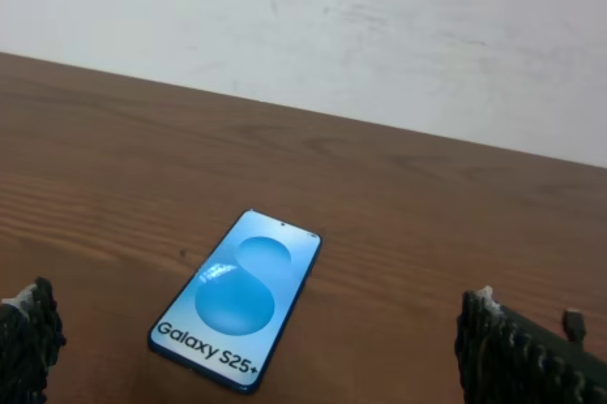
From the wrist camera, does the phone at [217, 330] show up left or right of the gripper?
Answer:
left
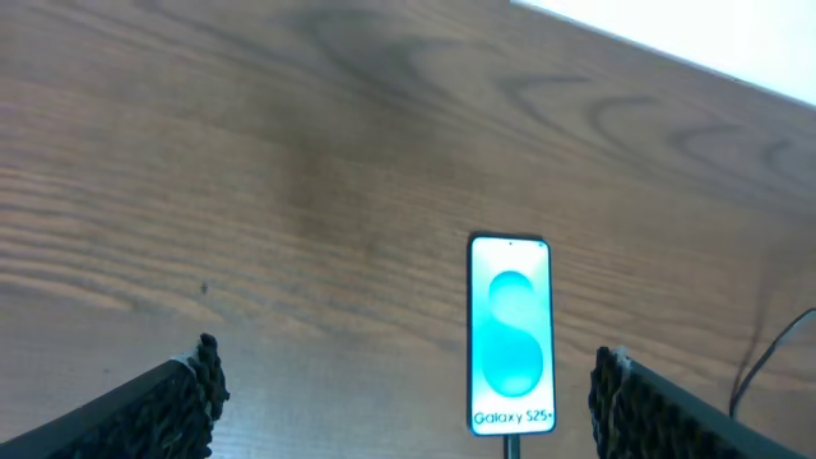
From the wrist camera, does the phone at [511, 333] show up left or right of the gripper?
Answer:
right
